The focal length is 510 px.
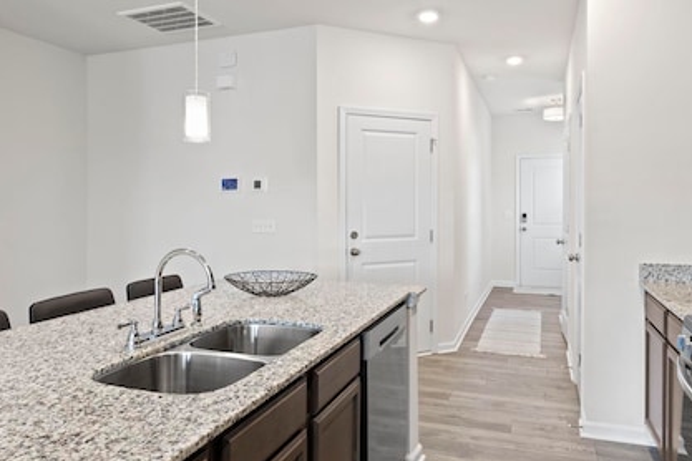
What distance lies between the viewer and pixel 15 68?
4.32m

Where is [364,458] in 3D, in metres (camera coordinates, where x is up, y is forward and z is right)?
(-0.90, 2.09, 0.08)

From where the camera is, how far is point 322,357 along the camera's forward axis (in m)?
1.64

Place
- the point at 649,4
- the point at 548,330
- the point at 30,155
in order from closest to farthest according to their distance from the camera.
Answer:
1. the point at 649,4
2. the point at 30,155
3. the point at 548,330

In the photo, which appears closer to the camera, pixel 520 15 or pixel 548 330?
pixel 520 15

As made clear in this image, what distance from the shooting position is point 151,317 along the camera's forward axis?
2.17 metres

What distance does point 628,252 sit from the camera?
2.82 meters

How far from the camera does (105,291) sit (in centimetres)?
264

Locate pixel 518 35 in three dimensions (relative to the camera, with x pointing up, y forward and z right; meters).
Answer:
(1.69, 4.24, 1.50)

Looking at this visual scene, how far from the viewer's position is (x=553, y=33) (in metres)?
4.16

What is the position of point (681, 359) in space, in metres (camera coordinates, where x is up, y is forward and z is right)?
(-0.47, 1.86, 1.22)

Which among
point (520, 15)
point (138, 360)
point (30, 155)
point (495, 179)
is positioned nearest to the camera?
point (138, 360)

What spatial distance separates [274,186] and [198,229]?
34.5 inches

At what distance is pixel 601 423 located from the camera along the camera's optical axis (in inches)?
116

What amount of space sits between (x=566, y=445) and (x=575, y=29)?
9.86 ft

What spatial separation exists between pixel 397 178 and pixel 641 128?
2064 millimetres

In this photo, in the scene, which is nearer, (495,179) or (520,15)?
(520,15)

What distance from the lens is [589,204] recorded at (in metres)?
2.89

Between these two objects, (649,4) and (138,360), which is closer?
(138,360)

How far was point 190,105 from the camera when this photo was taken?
239 centimetres

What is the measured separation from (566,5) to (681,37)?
3.60 ft

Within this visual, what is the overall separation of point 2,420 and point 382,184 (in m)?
3.52

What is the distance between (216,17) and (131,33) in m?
0.92
